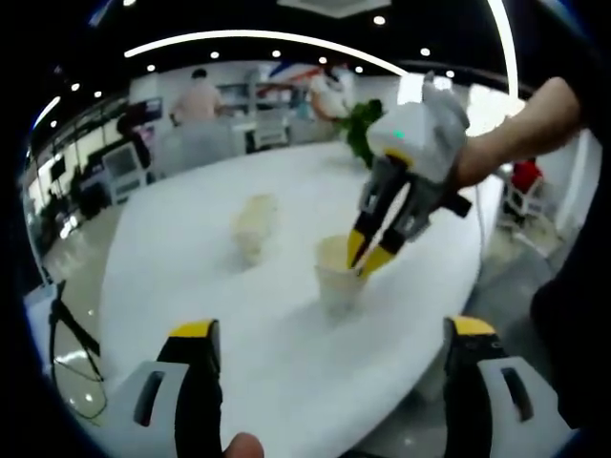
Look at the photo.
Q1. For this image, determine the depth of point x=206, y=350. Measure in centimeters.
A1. 7.1 cm

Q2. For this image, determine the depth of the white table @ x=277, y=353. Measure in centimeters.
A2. 23.5 cm

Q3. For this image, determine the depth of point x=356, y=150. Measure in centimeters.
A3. 81.7 cm

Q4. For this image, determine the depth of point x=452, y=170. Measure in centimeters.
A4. 16.8 cm

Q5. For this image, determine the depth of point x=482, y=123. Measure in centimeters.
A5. 321.3 cm

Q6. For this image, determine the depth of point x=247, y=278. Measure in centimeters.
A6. 34.2 cm

